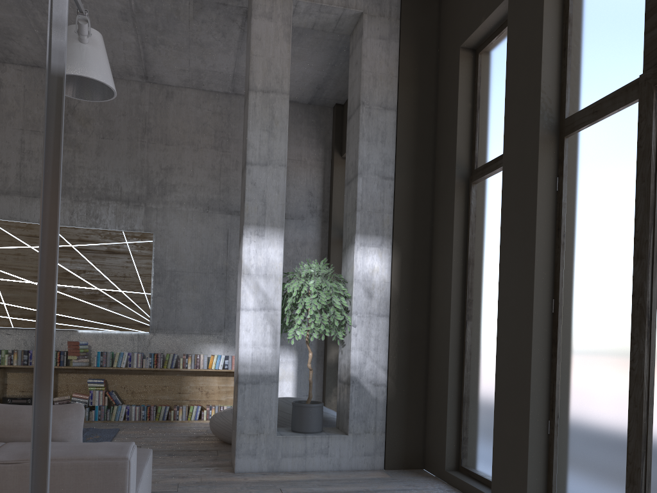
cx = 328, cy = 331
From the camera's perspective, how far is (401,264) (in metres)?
5.93

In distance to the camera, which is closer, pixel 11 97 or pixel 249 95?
pixel 249 95

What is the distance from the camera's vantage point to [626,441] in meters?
3.52

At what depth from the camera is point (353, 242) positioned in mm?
5871

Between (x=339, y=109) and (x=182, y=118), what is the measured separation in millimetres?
2476

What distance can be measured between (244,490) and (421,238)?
312 cm

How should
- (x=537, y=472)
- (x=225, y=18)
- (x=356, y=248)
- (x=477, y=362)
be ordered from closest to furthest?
(x=537, y=472) → (x=477, y=362) → (x=356, y=248) → (x=225, y=18)

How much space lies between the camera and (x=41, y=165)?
8.22 m

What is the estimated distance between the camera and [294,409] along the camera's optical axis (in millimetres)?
5882

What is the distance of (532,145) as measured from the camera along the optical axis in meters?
4.27

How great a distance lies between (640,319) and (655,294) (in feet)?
0.54

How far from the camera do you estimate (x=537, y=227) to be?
13.7ft

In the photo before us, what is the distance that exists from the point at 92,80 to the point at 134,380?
551cm

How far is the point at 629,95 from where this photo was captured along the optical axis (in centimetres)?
356

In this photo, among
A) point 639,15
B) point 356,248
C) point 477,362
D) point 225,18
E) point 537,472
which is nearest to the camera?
point 639,15

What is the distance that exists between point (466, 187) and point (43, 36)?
5888 mm

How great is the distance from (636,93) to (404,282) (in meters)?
2.85

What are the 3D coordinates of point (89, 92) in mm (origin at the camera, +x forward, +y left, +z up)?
(3951, 1678, 1679)

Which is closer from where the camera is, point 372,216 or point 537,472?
point 537,472

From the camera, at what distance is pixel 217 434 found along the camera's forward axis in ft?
22.4

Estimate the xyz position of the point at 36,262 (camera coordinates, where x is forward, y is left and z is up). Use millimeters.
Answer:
(8106, 4210, 995)

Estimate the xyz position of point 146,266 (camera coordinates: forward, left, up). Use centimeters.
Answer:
(854, 276, 98)

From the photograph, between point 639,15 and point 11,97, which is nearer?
point 639,15
